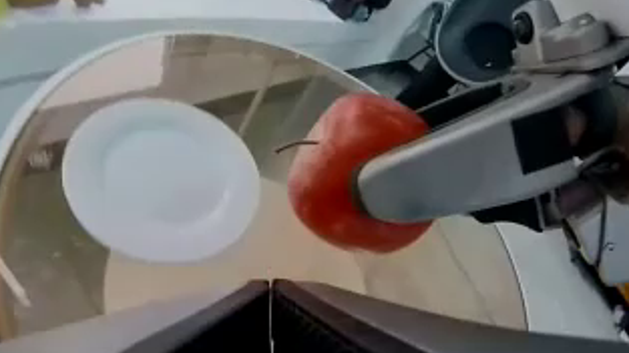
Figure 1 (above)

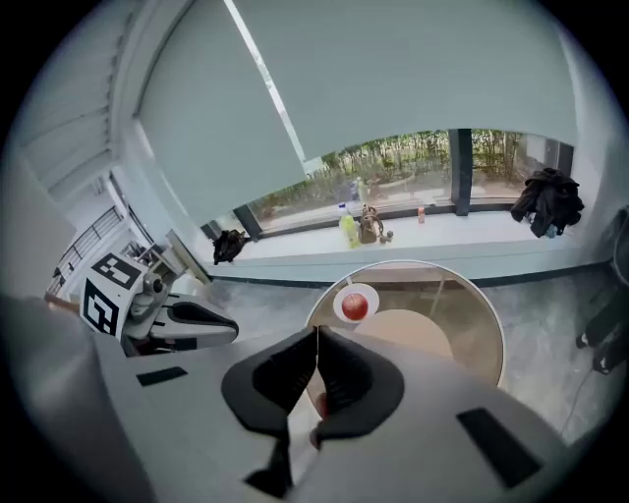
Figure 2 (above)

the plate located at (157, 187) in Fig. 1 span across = 15.2 centimeters.
